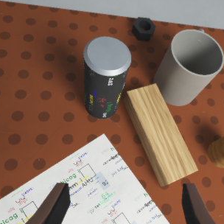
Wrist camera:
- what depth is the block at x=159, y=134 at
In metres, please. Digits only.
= 0.326
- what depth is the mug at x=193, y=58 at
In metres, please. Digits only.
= 0.386
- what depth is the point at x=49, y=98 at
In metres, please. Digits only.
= 0.372
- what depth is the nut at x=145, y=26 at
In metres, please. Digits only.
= 0.447
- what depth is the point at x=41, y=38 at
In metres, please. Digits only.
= 0.417
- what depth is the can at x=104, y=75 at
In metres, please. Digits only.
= 0.248
